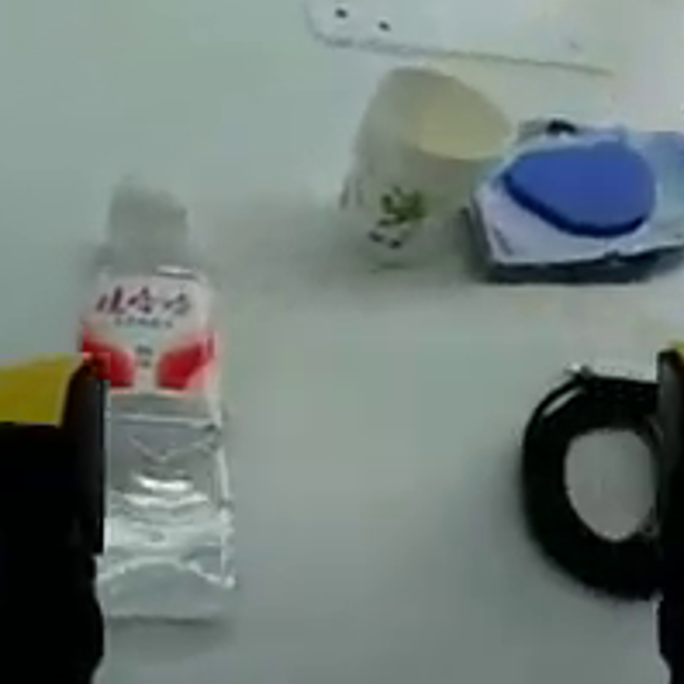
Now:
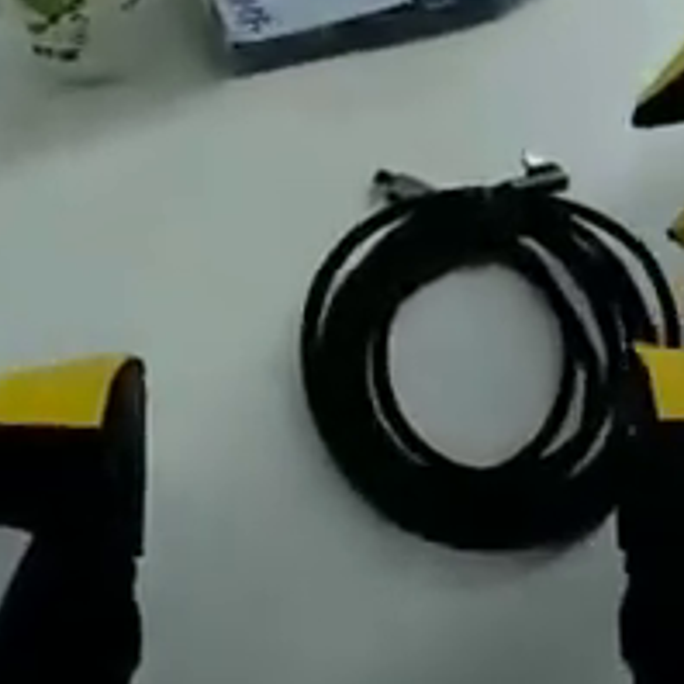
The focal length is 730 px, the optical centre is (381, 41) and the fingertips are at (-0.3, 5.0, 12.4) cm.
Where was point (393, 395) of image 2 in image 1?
[567, 492]
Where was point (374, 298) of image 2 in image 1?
[560, 433]
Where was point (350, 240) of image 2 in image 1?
[552, 395]
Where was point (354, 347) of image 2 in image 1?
[549, 459]
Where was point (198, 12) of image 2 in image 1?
[470, 234]
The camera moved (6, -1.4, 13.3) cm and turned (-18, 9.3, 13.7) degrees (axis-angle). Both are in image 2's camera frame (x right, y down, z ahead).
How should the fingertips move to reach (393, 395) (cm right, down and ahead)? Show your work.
In image 1: (567, 492)
Lens distortion: too large to triangulate
Estimated depth ≈ 17.6 cm
Right of the camera ≈ 0.3 cm
Down from the camera ≈ 9.3 cm
From the fingertips = (right, down, depth) - fingertips = (0.3, 9.3, 17.6) - (-0.3, 5.0, 12.4) = (0.6, 4.3, 5.2) cm
Would the fingertips close on that exact spot? no
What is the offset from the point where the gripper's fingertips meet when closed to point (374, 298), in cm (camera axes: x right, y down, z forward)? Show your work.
In image 1: (560, 433)
Lens distortion: too large to triangulate
Estimated depth ≈ 19.3 cm
Right of the camera ≈ -0.2 cm
Down from the camera ≈ 7.1 cm
From the fingertips = (right, down, depth) - fingertips = (-0.2, 7.1, 19.3) - (-0.3, 5.0, 12.4) = (0.1, 2.1, 6.9) cm
Would the fingertips close on that exact spot? no
